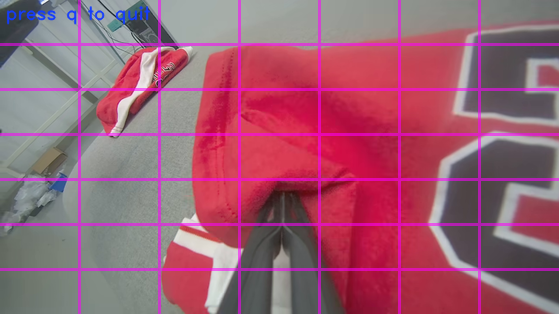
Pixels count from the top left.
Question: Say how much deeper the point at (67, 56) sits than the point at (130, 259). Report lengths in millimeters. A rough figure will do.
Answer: 1542 mm.

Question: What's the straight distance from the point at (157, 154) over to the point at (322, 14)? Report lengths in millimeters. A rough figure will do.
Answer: 250 mm.

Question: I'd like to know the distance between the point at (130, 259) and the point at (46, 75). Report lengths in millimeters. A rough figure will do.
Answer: 2473 mm.

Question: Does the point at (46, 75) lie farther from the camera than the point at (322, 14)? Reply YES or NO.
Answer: YES.

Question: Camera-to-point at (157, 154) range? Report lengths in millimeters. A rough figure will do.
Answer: 232 mm.

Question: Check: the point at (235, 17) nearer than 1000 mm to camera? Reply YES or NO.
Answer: YES.

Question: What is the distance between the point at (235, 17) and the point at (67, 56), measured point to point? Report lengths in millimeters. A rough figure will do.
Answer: 1923 mm.

